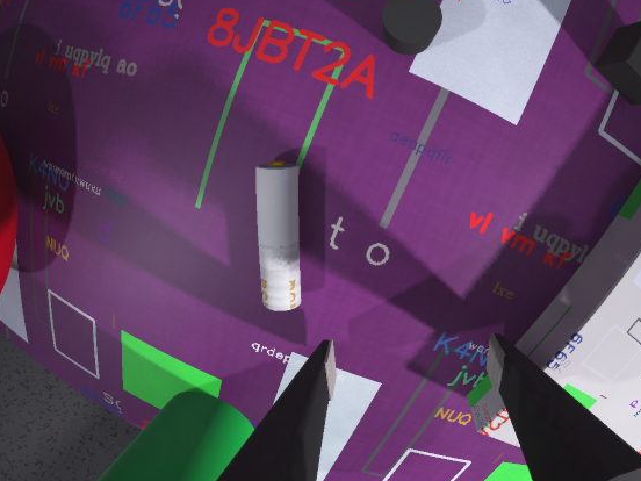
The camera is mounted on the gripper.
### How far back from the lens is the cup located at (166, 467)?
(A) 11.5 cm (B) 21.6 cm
(A)

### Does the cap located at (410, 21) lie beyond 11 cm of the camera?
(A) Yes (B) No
(B)

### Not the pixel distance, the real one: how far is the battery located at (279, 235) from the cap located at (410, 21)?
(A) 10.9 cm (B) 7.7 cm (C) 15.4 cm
(B)

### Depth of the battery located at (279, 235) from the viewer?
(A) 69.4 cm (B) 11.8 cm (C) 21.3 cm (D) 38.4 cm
(B)

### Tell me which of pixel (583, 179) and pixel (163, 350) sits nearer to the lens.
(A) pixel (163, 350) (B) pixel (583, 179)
(B)

